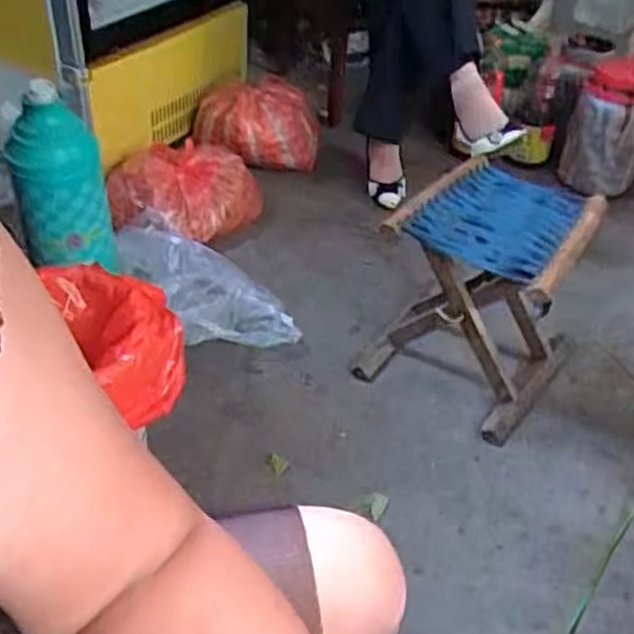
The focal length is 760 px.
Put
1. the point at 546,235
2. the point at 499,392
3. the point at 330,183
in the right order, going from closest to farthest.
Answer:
the point at 546,235
the point at 499,392
the point at 330,183

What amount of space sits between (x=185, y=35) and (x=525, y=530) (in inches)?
49.37

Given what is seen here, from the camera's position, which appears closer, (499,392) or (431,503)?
(431,503)

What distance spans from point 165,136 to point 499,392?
0.999m

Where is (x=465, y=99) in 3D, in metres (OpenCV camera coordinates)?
(0.286, -0.418, 1.487)

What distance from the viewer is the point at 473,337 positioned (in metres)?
1.207

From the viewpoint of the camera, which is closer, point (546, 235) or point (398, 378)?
point (546, 235)

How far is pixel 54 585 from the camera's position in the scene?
283 mm

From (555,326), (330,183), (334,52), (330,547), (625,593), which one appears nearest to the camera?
(330,547)

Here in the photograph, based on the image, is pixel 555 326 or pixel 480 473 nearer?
pixel 480 473

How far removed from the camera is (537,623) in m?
0.992

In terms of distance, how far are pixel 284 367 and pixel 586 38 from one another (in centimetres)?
107.1

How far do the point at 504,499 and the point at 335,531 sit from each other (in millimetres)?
662

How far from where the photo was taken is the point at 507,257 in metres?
1.083

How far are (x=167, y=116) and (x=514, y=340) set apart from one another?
3.116 ft

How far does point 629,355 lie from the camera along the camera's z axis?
1.341 meters

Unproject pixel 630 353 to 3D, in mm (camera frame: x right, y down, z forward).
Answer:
(557, 64, 1339)

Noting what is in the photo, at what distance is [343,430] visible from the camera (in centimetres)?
118.7

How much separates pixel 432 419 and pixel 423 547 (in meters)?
0.228

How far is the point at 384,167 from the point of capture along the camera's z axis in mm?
1628

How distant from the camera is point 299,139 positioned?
5.458 ft

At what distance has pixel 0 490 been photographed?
24.2cm

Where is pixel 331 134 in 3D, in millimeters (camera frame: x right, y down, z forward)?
(34, -423, 1798)
